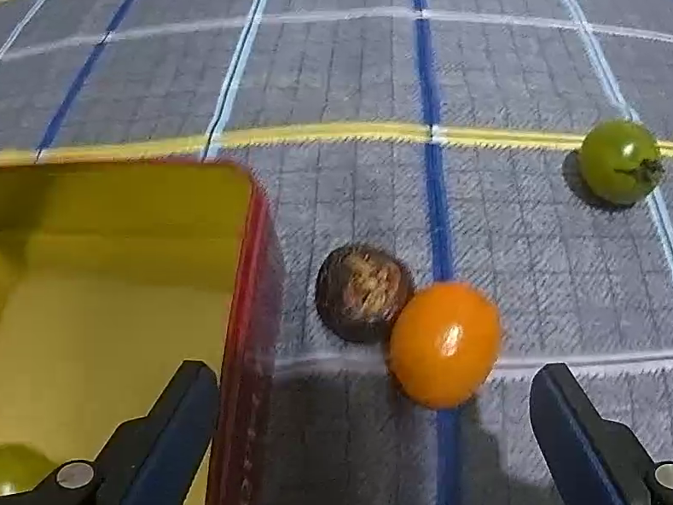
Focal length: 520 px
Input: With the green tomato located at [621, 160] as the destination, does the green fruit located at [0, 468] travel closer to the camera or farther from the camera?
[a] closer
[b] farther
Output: b
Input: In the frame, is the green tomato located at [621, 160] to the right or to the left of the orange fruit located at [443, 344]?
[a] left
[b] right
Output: b
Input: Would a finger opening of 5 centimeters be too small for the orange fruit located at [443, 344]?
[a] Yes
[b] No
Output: b
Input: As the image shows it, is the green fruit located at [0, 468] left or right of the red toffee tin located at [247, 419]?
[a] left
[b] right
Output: a
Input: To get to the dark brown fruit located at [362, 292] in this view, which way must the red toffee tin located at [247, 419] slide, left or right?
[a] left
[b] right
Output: b
